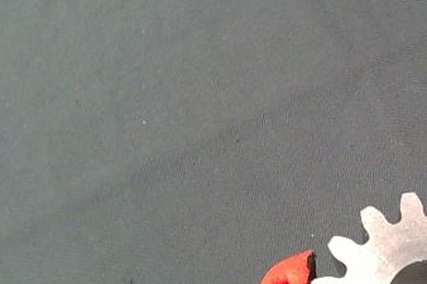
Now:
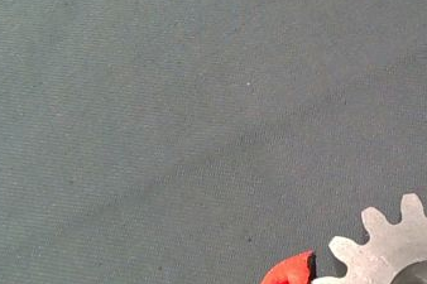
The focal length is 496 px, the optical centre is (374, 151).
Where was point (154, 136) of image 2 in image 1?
[45, 177]
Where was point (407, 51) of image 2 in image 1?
[303, 88]
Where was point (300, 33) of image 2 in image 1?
[199, 71]
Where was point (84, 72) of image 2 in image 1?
out of view
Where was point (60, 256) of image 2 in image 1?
out of view
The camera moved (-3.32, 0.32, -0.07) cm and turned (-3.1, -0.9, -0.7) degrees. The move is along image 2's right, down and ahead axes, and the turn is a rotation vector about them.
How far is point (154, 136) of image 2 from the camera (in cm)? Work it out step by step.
Same point in image 1: (45, 177)
Lens distortion: too large to triangulate
Estimated depth ~ 16.6 cm
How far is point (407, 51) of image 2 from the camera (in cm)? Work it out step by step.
Same point in image 1: (303, 88)
Lens distortion: small
Corrected for the turn = (303, 88) rotated by (3.1, 0.9, 0.7) degrees = (311, 60)
Disparity in x = 311 - 407 = -96 px
Pixels from centre = 311 - 374 = -63 px
Depth = (focal length * move right - pixels from centre * move ahead) / disparity = (496 * (-3.32) - (-63) * (-0.07)) / (-96) = (-1646.72 - 4.41) / (-96) = -1651.13 / (-96) = 17.2 cm
